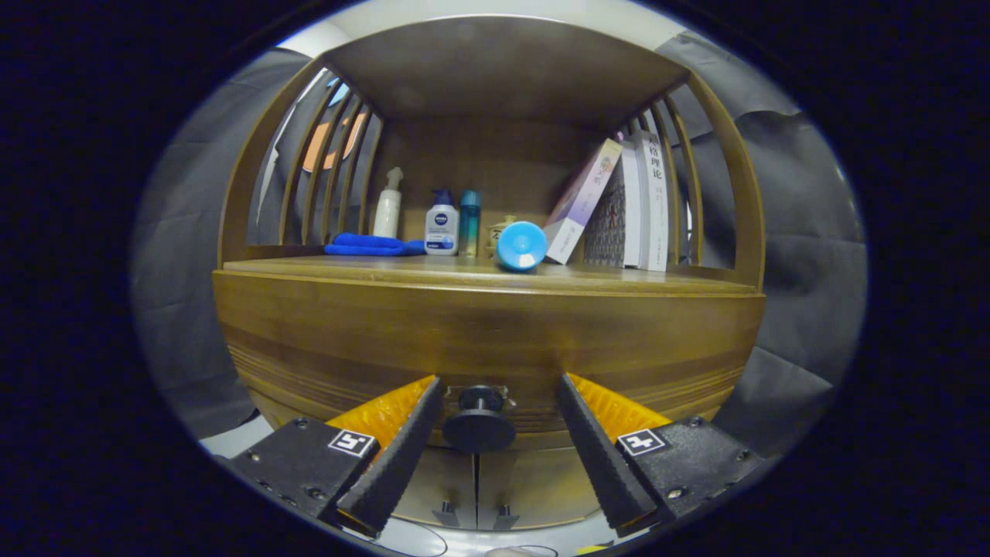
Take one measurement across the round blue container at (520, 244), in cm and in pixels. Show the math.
Physical span ≈ 3.2 cm
Opposite edges: (496, 246), (547, 246)
Span in pixels = 547 - 496 = 51 px
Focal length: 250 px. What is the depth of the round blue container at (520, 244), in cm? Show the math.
Distance = focal length · physical span / span in pixels = 250 · 3.2 / 51 = 15.7 cm
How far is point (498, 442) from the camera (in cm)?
10.3
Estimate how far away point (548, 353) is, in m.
0.14
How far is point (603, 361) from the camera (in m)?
0.14
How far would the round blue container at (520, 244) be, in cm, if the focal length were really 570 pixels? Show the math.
Distance = focal length · physical span / span in pixels = 570 · 3.2 / 51 = 35.8 cm
